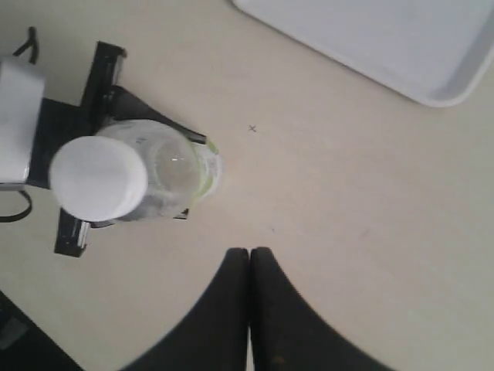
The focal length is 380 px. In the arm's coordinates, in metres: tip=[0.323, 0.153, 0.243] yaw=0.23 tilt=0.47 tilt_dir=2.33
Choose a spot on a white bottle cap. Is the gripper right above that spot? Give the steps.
White bottle cap: pixel (98, 174)
Spot straight below the gripper: (308, 216)
Offset right in the image ≈ -0.082 m
Offset up in the image ≈ 0.033 m
Image right, in the arm's axes = (cos(yaw), sin(yaw)) = (cos(0.23), sin(0.23)) = (0.974, 0.228)
Image up, in the arm's axes = (-sin(yaw), cos(yaw)) = (-0.228, 0.974)
Move = offset right × image right + offset up × image up = -0.082 × (0.974, 0.228) + 0.033 × (-0.228, 0.974) = (-0.087, 0.013) m
Goal = tip + move = (0.323, 0.153) + (-0.087, 0.013) = (0.236, 0.166) m
Distance to move = √((-0.087)² + 0.013²) = 0.088 m
Lined up (within 0.02 m)? 0.088 ≥ 0.02, so no
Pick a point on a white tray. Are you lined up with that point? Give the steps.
White tray: pixel (428, 49)
Spot straight below the gripper: (308, 216)
Offset right in the image ≈ 0.111 m
Offset up in the image ≈ 0.164 m
Image right, in the arm's axes = (cos(yaw), sin(yaw)) = (cos(0.23), sin(0.23)) = (0.974, 0.228)
Image up, in the arm's axes = (-sin(yaw), cos(yaw)) = (-0.228, 0.974)
Move = offset right × image right + offset up × image up = 0.111 × (0.974, 0.228) + 0.164 × (-0.228, 0.974) = (0.071, 0.185) m
Goal = tip + move = (0.323, 0.153) + (0.071, 0.185) = (0.394, 0.338) m
Distance to move = √(0.071² + 0.185²) = 0.198 m
Lined up (within 0.02 m)? 0.198 ≥ 0.02, so no
